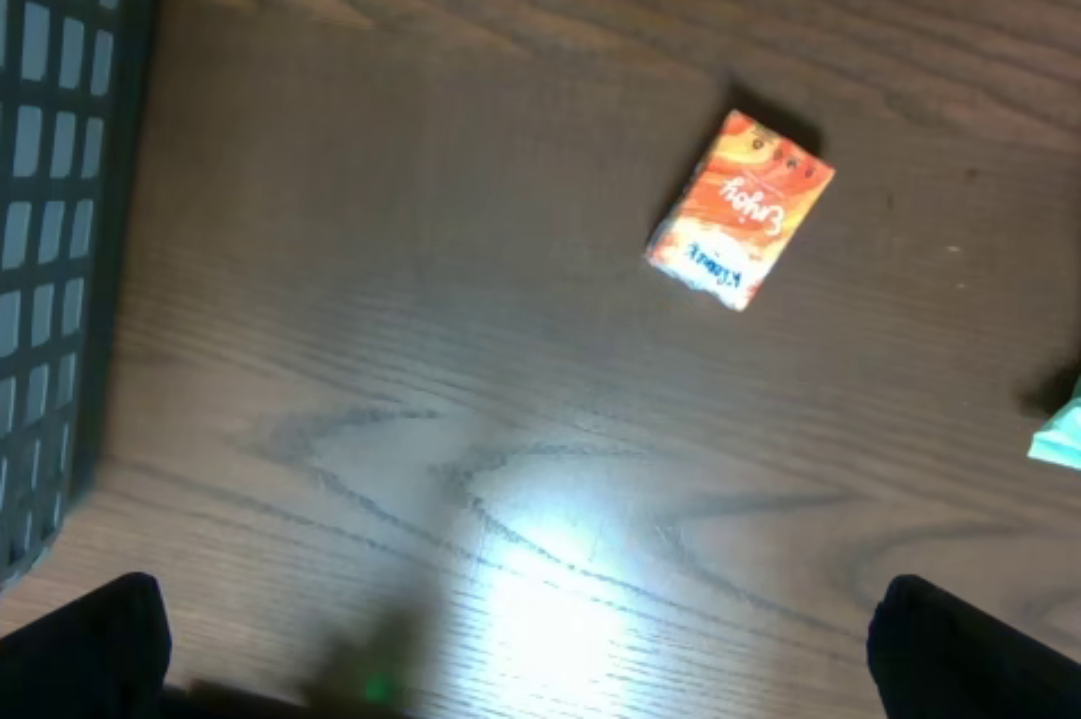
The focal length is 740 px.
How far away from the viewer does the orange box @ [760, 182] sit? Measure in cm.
The orange box @ [760, 182] sits about 31 cm away.

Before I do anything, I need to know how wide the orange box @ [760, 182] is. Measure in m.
0.05 m or so.

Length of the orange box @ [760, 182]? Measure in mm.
Maybe 72 mm.

